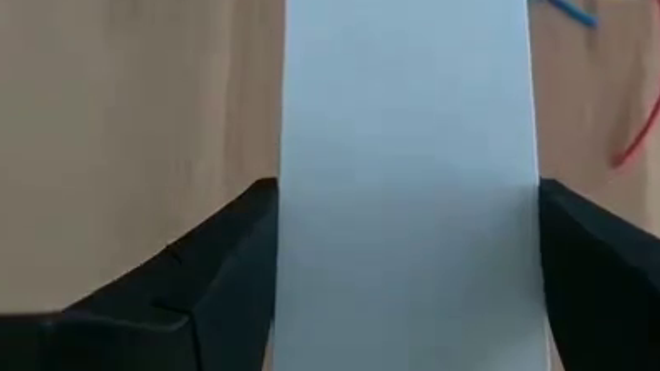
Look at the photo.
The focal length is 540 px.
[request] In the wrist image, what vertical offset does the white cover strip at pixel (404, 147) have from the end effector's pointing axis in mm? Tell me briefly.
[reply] Target offset 15 mm up.
